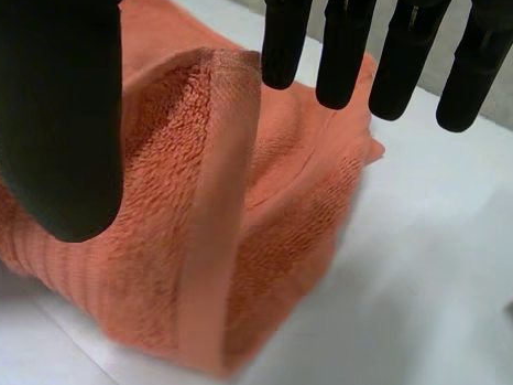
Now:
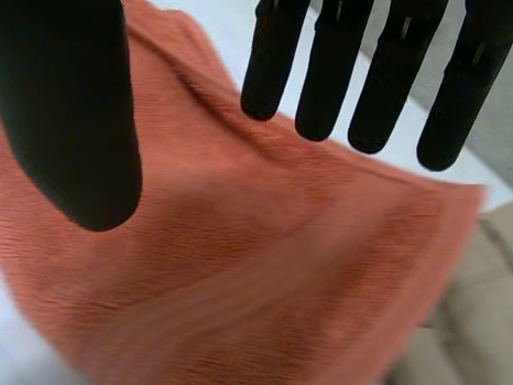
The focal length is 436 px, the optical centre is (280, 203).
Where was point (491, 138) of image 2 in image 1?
out of view
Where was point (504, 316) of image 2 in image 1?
out of view
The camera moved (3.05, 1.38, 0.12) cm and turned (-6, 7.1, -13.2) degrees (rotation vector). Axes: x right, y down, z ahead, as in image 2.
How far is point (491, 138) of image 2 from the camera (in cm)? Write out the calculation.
In image 1: out of view, so can't triangulate
Depth by eye ≈ 54.3 cm
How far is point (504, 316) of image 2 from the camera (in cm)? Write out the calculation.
In image 1: out of view, so can't triangulate
Depth by eye ≈ 19.6 cm
